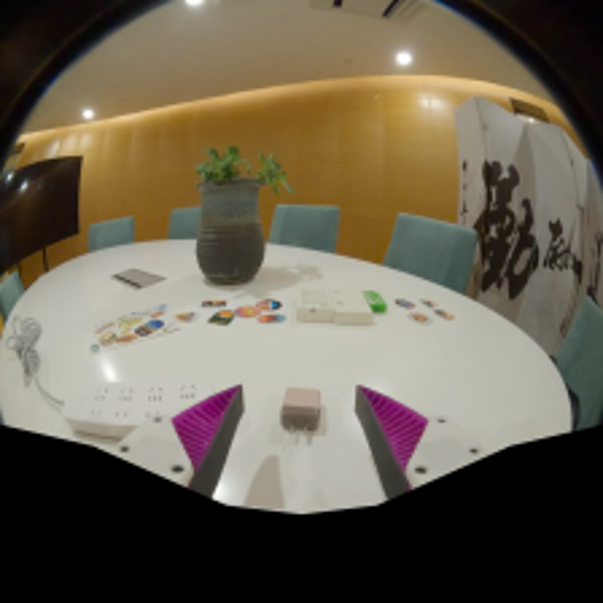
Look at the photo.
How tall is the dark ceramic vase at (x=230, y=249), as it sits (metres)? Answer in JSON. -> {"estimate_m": 0.261}
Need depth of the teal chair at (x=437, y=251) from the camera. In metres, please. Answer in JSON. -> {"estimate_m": 1.021}
